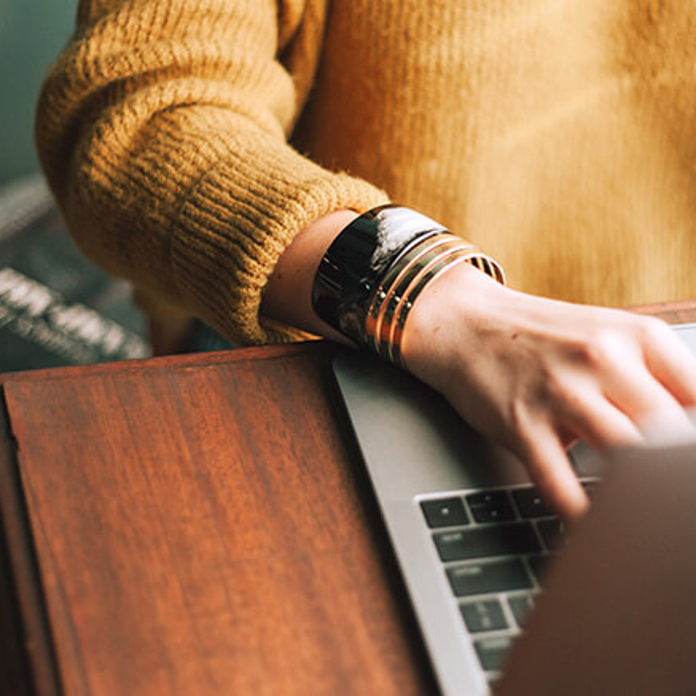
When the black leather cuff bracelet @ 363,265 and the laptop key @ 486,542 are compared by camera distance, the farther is the black leather cuff bracelet.
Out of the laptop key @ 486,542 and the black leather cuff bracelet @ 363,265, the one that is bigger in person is the black leather cuff bracelet.
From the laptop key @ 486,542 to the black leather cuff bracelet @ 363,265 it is 14 cm.
